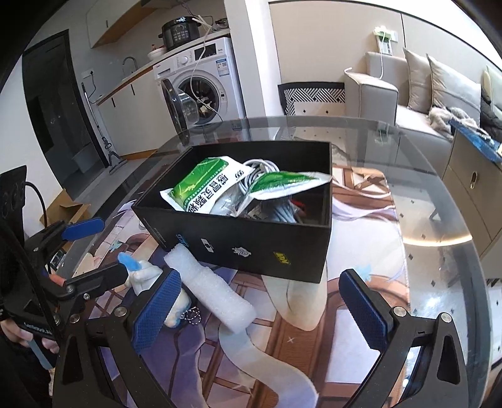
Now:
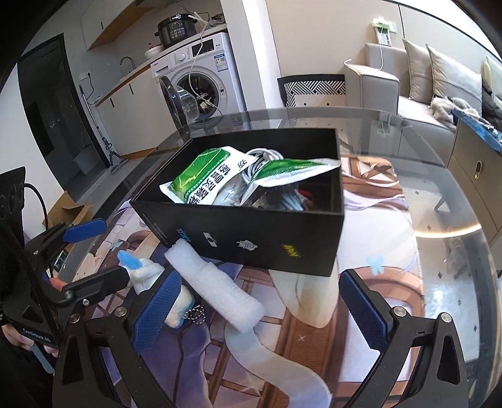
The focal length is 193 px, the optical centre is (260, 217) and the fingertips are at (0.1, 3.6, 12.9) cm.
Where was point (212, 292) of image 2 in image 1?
[208, 295]
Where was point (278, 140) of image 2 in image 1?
[274, 152]
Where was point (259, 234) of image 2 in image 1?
[253, 242]
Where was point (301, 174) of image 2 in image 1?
[293, 187]
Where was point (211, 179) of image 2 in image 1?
[210, 188]
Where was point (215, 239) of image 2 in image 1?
[212, 245]
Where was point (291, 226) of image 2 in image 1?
[283, 236]
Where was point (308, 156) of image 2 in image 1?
[302, 169]
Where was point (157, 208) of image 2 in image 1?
[157, 214]
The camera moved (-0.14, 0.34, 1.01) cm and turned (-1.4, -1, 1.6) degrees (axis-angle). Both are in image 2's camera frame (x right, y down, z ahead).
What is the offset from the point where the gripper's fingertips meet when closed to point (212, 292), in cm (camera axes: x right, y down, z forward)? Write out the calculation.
In image 1: (208, 295)
Lens distortion: small
With the camera's turn undone = (208, 295) rotated by (1.4, 1, -1.6) degrees = (214, 291)
Parallax in x = 214 - 212 = 2 px, too small to triangulate
Estimated depth ≈ 12.0 cm
Right of the camera ≈ -3.2 cm
Down from the camera ≈ 5.0 cm
From the fingertips = (right, down, depth) - fingertips = (-3.2, 5.0, 12.0) - (0.1, 3.6, 12.9) = (-3.3, 1.4, -0.9) cm
Between the fingers? maybe
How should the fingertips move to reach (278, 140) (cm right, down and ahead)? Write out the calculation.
In image 1: (274, 152)
Lens distortion: small
With the camera's turn undone = (274, 152) rotated by (1.4, 1, -1.6) degrees = (276, 146)
Parallax in y = 146 - 140 = 6 px, too small to triangulate
Estimated depth ≈ 19.0 cm
Right of the camera ≈ 1.9 cm
Down from the camera ≈ -8.0 cm
From the fingertips = (right, down, depth) - fingertips = (1.9, -8.0, 19.0) - (0.1, 3.6, 12.9) = (1.8, -11.6, 6.1) cm
Between the fingers? no
